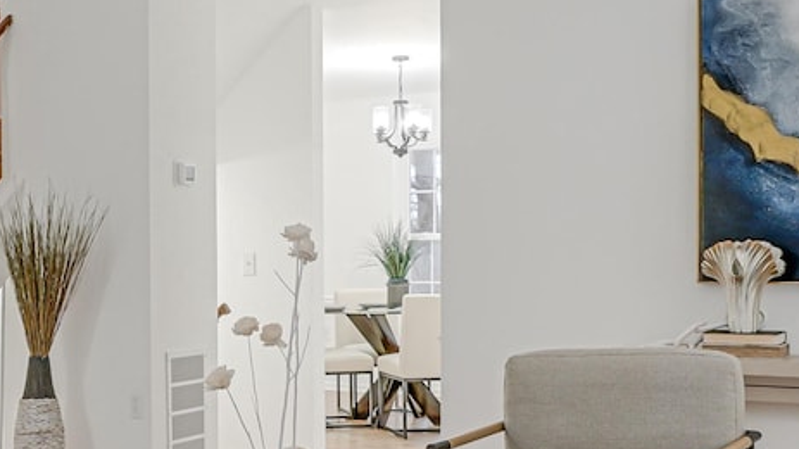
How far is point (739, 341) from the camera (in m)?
3.782
